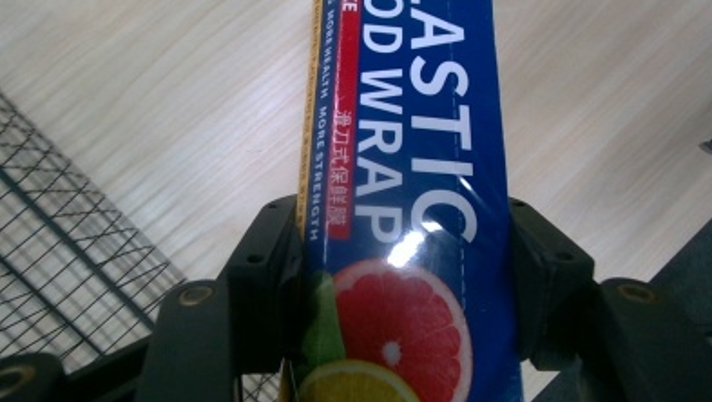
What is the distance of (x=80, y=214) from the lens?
258mm

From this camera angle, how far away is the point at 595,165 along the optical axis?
0.305 meters

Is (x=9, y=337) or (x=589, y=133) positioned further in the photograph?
(x=589, y=133)

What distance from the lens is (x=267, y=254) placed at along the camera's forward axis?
0.235 ft

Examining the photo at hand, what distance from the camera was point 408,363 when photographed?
7.0 cm

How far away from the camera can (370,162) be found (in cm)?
7.6

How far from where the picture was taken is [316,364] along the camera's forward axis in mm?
72

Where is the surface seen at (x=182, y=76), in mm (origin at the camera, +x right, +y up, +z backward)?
(-117, 83, -262)

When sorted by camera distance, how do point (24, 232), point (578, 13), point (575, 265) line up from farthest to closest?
point (578, 13) > point (24, 232) > point (575, 265)

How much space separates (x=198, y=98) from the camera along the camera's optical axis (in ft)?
0.867

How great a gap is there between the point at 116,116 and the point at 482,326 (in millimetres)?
271

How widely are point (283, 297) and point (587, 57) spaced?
0.326m

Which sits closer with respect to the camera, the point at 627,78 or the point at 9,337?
the point at 9,337

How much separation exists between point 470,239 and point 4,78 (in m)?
0.313

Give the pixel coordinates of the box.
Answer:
[424, 145]

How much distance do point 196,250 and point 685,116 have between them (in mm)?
390

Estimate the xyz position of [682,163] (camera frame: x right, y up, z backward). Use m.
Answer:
(0.263, 0.030, -0.315)

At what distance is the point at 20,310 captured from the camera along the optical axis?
25.6 centimetres
